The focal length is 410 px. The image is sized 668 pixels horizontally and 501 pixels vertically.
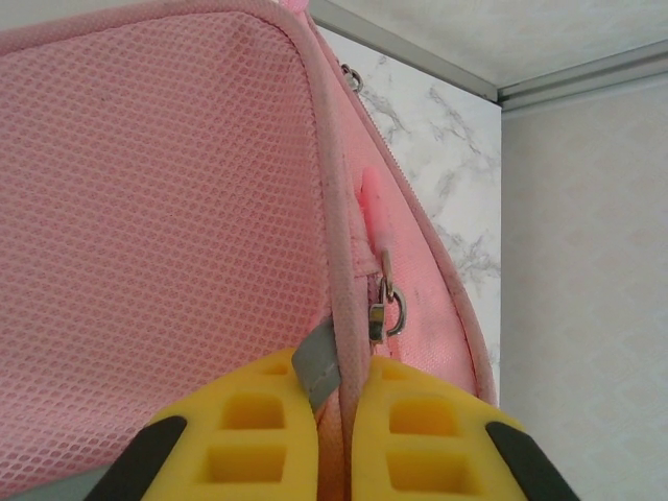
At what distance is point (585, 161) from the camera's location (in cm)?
54.4

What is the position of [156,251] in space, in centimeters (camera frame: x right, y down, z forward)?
(-5.5, 0.0, 12.7)

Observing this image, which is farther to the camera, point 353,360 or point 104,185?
point 104,185

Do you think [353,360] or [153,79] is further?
[153,79]

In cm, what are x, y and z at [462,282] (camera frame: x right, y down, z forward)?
(16.6, 4.1, 51.2)

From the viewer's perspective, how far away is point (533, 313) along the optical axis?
597 mm

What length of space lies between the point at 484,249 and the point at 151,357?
49.7 centimetres

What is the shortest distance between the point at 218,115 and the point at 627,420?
62.4 cm

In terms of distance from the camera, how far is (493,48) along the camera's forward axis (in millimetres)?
465

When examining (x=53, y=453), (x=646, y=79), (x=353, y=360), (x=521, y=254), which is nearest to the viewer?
(x=353, y=360)

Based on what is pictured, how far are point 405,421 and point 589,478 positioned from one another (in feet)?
2.12

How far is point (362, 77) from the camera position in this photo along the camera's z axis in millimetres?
387

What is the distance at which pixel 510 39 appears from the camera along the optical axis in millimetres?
442

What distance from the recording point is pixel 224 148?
0.12 m

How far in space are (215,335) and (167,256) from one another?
0.03 m

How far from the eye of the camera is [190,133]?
0.411 feet

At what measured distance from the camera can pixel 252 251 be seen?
4.93 inches

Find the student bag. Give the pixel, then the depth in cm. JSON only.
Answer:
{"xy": [158, 209], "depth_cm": 12.7}
